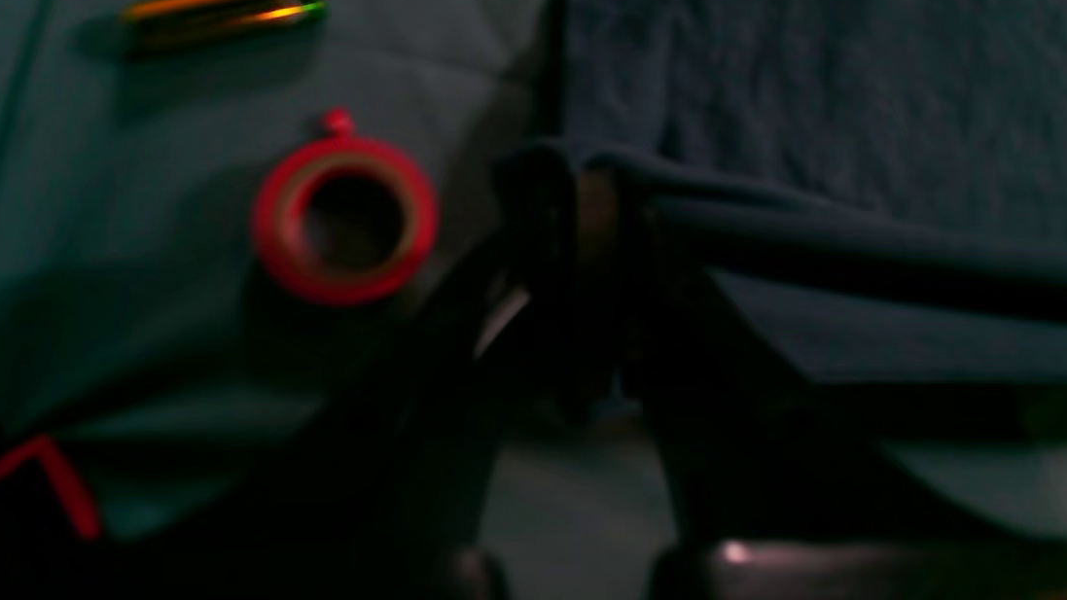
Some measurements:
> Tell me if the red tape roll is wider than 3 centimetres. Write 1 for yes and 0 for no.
1
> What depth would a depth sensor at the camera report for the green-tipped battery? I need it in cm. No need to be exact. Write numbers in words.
Fifteen centimetres
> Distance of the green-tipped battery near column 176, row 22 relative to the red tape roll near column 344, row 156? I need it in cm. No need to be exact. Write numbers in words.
Six centimetres
